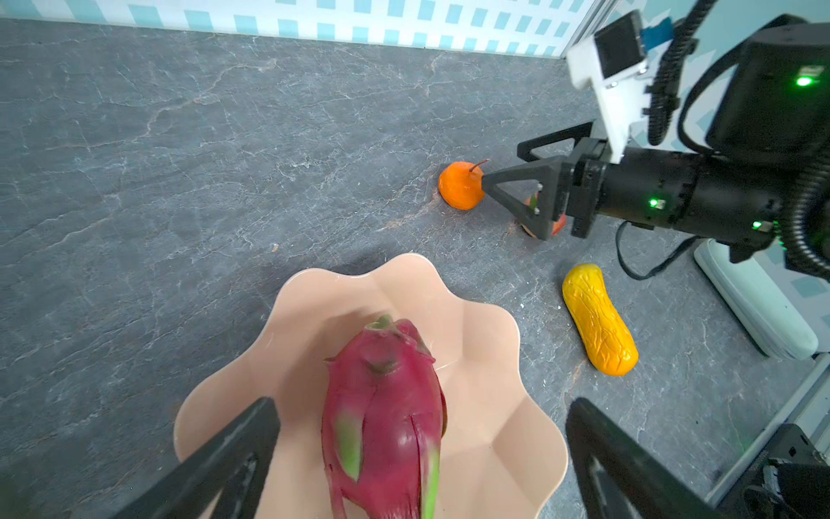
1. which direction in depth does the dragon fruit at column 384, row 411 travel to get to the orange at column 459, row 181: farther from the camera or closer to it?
farther
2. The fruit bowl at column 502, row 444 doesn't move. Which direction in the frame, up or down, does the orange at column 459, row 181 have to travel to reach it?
down
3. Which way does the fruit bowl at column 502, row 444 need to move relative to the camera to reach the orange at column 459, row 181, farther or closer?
farther
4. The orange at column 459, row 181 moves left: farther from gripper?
nope
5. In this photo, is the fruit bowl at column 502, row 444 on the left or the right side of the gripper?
right
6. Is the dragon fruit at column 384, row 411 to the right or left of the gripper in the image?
left
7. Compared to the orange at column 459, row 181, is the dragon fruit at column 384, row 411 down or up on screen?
down
